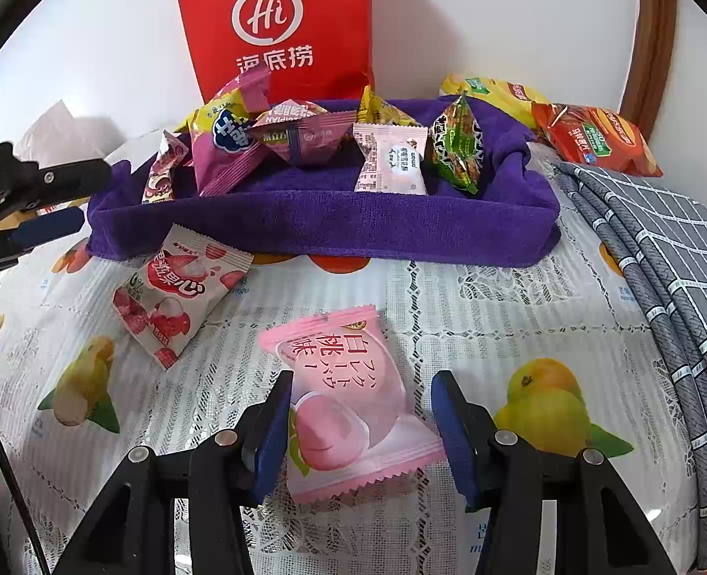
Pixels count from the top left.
Estimate depth: the spot at pixel 323,203. Answer: The image puts the spot at pixel 323,203 at a depth of 154 millimetres.
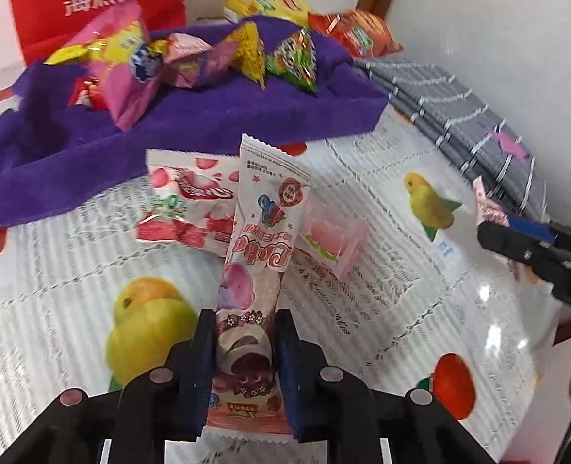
Estimate depth: the spot at pixel 56,174. Answer: The image puts the spot at pixel 56,174 at a depth of 141 millimetres.
